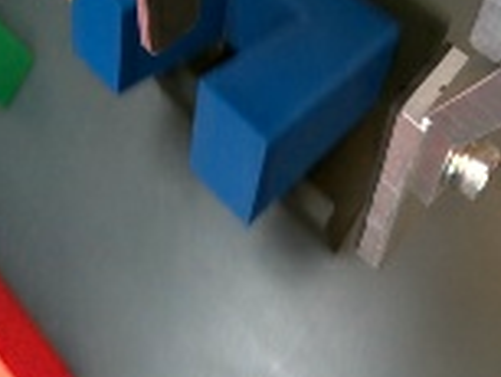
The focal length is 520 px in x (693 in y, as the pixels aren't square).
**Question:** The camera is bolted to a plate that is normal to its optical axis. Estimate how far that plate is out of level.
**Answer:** 22 deg

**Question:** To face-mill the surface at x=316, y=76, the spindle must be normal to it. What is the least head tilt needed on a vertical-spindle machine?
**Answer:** 40 deg

